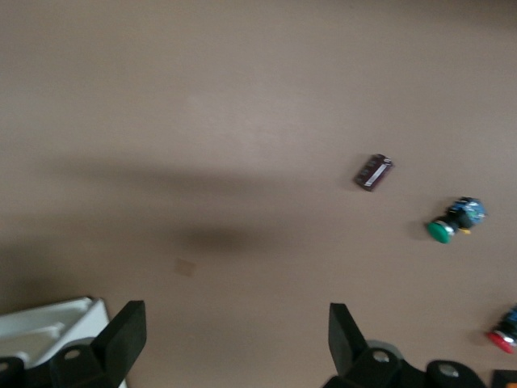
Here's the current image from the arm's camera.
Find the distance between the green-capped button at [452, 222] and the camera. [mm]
470 millimeters

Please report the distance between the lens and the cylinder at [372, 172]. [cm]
45 centimeters

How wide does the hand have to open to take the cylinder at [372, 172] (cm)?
3 centimeters

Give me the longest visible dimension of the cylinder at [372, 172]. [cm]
6 centimeters

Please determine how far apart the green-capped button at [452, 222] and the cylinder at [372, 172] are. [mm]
151 millimeters

